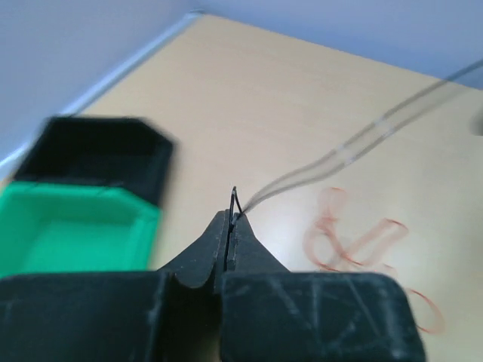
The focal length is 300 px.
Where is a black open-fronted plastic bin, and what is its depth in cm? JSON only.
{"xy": [83, 151], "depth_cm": 46.7}
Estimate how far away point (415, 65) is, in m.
0.62
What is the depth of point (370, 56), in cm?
64.9
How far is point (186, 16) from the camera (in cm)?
73.1
